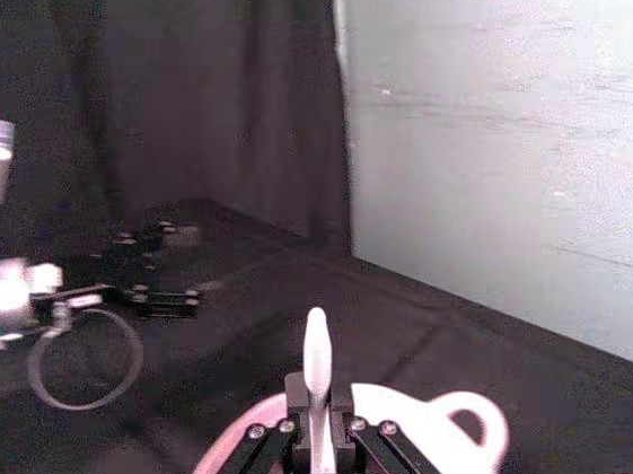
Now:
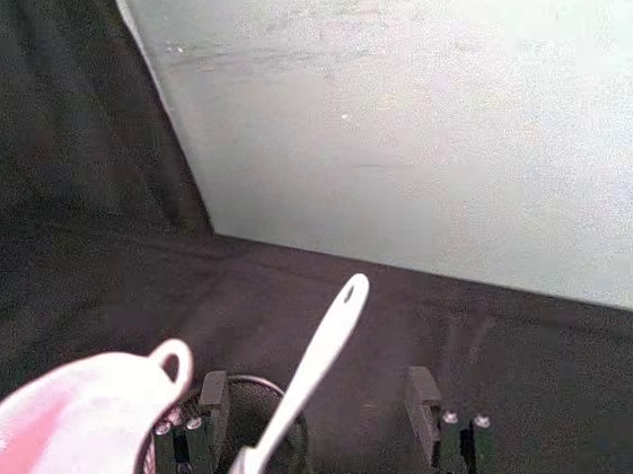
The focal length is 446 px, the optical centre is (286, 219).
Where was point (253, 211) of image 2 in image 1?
[405, 265]
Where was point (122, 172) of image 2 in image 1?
[287, 194]
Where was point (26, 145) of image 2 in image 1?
[216, 148]
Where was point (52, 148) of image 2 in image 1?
[236, 156]
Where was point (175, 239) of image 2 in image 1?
[374, 276]
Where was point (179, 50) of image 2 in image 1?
[385, 91]
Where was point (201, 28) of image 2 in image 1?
[417, 75]
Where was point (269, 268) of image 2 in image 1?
[500, 334]
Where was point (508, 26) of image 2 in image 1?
out of view
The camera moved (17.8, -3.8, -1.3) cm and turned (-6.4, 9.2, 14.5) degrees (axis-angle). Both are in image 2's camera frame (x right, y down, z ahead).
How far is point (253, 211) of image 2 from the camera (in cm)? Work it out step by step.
Match in image 1: (405, 265)
Lens distortion: small
Corrected for the turn = (405, 265) rotated by (6.4, -9.2, -14.5) degrees = (333, 193)
Disparity in x = 333 − 253 = 80 px
Pixels from centre = 333 − 286 = 47 px
Depth = (focal length × move right − pixels from centre × move ahead) / disparity = (446 × 17.8 − 47 × (-1.3)) / 80 = (7938.8 − (-61.1)) / 80 = 7999.9 / 80 = 100.0 cm
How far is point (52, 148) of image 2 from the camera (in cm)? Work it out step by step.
Match in image 1: (236, 156)
Lens distortion: small
Corrected for the turn = (236, 156) rotated by (6.4, -9.2, -14.5) degrees = (139, 126)
Disparity in x = 139 − 52 = 87 px
Pixels from centre = 139 − 286 = -147 px
Depth = (focal length × move right − pixels from centre × move ahead) / disparity = (446 × 17.8 − (-147) × (-1.3)) / 87 = (7938.8 − 191.1) / 87 = 7747.7 / 87 = 89.1 cm
